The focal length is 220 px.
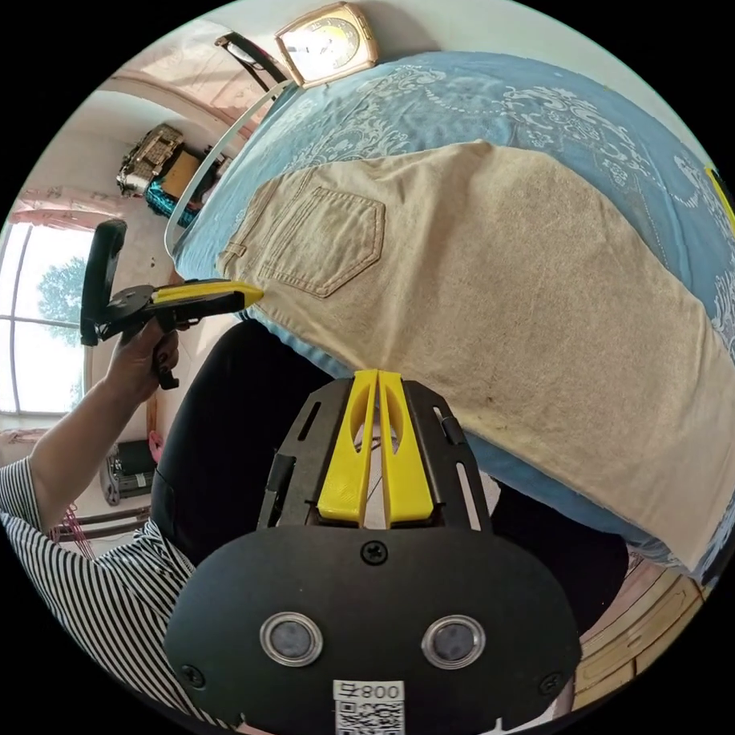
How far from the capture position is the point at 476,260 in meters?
0.161

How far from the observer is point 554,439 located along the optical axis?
0.119 meters

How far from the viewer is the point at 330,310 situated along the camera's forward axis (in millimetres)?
213

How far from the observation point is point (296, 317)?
0.227 meters

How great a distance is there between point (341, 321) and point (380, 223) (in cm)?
10.9

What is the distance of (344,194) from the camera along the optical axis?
0.755 feet

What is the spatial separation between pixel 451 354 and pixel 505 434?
2.81 inches

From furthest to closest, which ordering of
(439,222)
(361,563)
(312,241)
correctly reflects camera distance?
(312,241) > (439,222) > (361,563)

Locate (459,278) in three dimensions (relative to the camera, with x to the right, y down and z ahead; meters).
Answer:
(0.074, -0.073, 0.166)

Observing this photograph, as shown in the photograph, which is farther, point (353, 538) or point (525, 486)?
point (525, 486)

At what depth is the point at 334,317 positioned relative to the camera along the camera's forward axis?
8.27 inches

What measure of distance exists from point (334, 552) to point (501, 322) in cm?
17.3

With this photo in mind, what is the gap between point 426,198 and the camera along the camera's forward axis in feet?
0.581

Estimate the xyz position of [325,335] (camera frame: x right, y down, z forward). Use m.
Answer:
(-0.040, -0.030, 0.209)

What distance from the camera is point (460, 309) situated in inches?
6.47

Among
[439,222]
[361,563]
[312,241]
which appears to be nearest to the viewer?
[361,563]

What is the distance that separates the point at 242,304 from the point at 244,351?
0.083 metres

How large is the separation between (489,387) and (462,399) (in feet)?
0.071

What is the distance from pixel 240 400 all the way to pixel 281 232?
235mm

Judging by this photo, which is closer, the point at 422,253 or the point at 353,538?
the point at 353,538

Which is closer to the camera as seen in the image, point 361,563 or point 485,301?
point 361,563

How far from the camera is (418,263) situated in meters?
0.178

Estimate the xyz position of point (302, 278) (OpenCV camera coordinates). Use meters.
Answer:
(-0.073, -0.100, 0.237)
